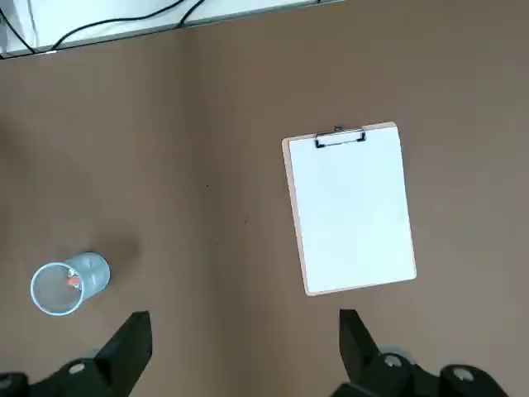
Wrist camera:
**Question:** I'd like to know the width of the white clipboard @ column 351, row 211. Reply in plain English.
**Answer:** My estimate is 8.9 in.

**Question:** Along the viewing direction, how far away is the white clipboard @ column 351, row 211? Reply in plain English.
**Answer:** Close to 24.5 in.

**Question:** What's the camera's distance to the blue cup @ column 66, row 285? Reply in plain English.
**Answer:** Approximately 22.8 in.

